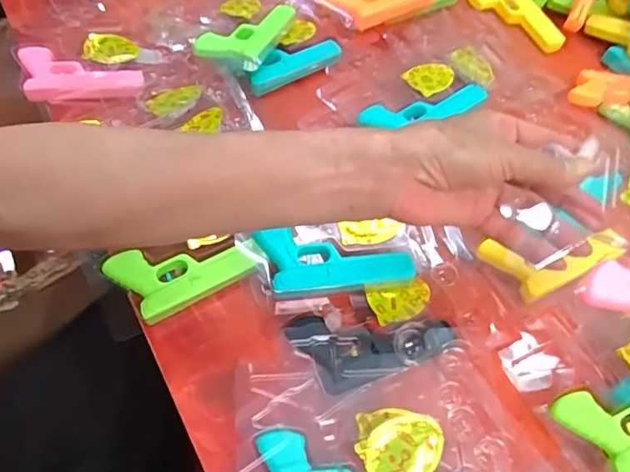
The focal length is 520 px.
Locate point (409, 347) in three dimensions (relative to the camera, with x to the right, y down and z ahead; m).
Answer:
(0.064, 0.076, 0.355)

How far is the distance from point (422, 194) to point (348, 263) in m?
0.102

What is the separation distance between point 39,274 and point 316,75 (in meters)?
0.348

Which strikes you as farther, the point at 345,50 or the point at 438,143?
the point at 345,50

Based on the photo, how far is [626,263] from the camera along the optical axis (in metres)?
0.310

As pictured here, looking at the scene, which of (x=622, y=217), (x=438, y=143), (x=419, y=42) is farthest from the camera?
(x=419, y=42)

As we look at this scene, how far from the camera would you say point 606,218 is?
1.083 ft

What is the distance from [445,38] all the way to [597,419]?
39.1 centimetres

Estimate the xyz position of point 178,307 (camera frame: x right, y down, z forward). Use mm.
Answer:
(-103, 54, 387)

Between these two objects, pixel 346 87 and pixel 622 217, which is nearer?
pixel 622 217

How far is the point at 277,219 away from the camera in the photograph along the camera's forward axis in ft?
1.046

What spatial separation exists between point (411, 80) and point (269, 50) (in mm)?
147

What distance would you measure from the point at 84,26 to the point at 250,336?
1.263ft

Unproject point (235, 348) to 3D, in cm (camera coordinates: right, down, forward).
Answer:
(-6.0, 8.5, 38.9)

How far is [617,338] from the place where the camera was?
1.281 feet

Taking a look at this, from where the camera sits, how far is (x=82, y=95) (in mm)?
482

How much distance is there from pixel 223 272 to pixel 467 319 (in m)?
0.193

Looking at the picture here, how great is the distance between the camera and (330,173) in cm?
30.5

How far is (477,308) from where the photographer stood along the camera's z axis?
1.366 ft

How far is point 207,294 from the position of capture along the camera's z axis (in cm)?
39.6

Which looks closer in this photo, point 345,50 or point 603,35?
point 345,50

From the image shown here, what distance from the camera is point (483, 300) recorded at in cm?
42.1

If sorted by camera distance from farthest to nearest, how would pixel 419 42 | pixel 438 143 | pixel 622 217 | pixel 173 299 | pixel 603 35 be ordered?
pixel 603 35 → pixel 419 42 → pixel 173 299 → pixel 622 217 → pixel 438 143
